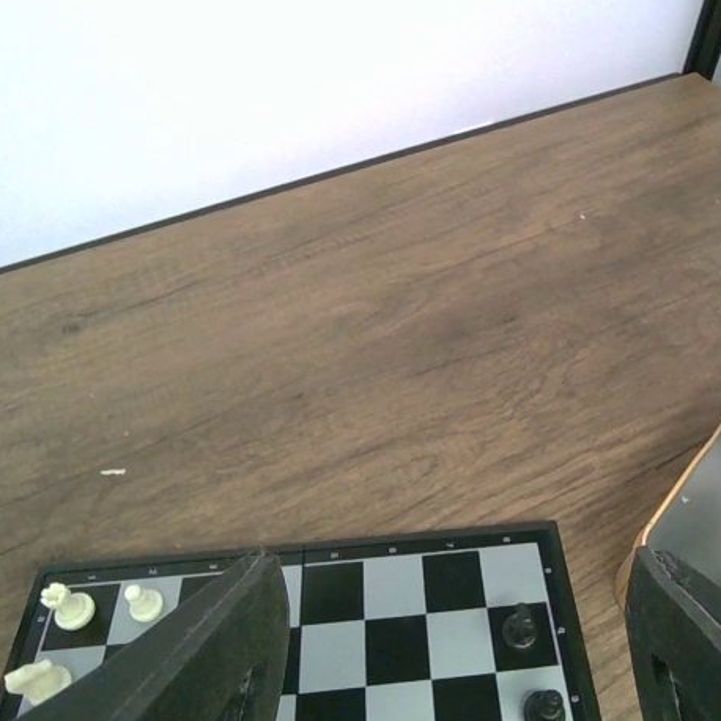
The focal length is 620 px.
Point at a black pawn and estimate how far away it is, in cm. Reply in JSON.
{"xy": [545, 713], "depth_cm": 28.4}
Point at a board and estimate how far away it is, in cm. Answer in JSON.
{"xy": [397, 650], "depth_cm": 30.5}
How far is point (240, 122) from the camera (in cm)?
55.2
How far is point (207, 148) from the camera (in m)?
0.553
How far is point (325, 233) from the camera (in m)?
0.540
